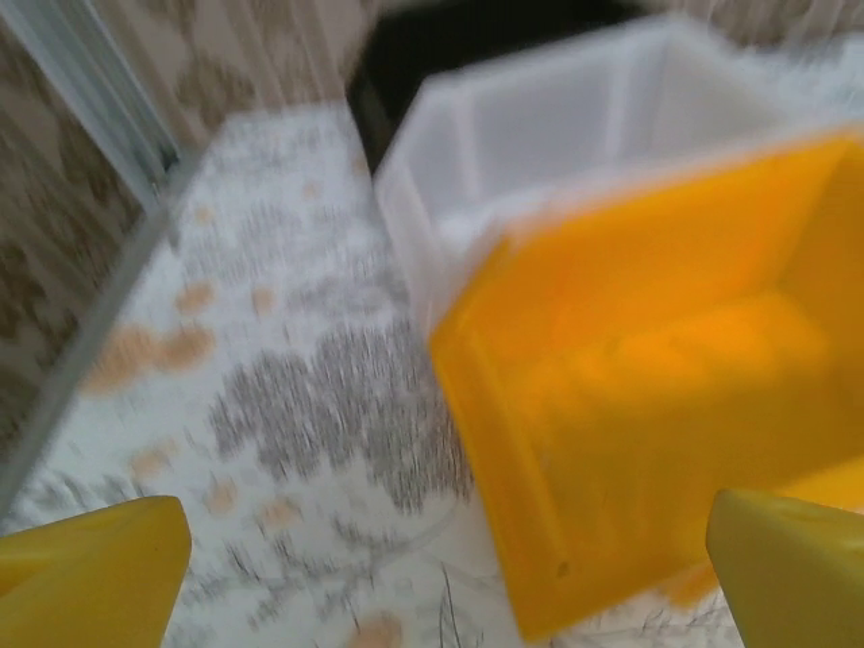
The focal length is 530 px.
Query: Point the gripper at the white translucent bin at [583, 111]: going by the camera picture, up or down?
A. up B. down
Result: A
Query: Measure the sideways offset of the white translucent bin at [583, 111] from the jaws.
A. left 8.1cm B. right 8.1cm
Result: B
Query: How far in front of the tool tip does the yellow bin at [650, 351] sit along the tool axis, ignoring sideways offset?
A. 14.1cm B. 9.5cm C. 31.1cm D. 20.9cm
Result: A
